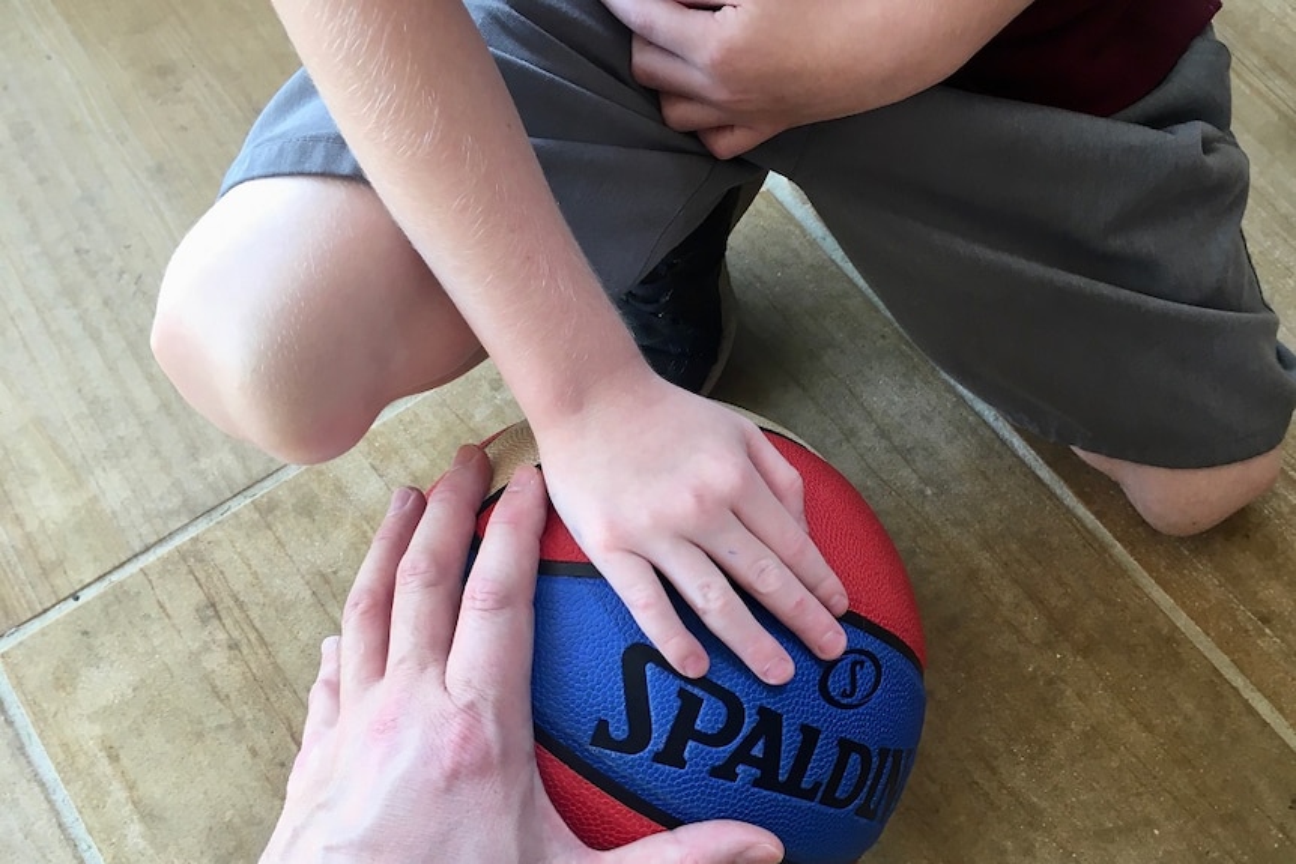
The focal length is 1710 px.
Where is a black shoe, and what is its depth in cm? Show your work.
Position in the image: (687, 305)
Opposite edges: (669, 380), (729, 191)
Apparent span = sqrt((729 - 669)^2 + (380 - 191)^2) = 198 px
Actual span: about 10.0 cm
Depth = focal length * actual span / apparent span = 1710 * 10.0 / 198 = 86.4 cm
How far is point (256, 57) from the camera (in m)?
1.05
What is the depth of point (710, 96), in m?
0.70
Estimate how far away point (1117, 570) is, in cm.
83.3
